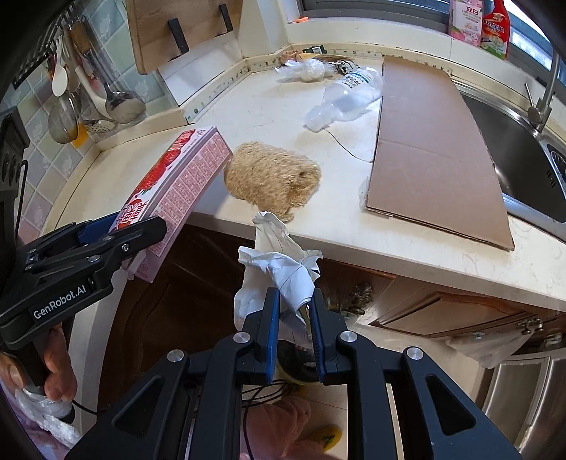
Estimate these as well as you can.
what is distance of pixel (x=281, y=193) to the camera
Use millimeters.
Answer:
I'd say 168 mm.
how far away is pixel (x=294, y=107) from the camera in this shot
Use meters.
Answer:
0.256 m from the camera.
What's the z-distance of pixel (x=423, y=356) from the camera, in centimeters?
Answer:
Roughly 6.1 cm.
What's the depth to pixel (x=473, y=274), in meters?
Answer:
Somewhere near 0.119 m.
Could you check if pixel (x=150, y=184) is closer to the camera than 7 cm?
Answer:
no
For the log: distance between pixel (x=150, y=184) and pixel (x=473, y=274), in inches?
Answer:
Best guess: 9.9 in.
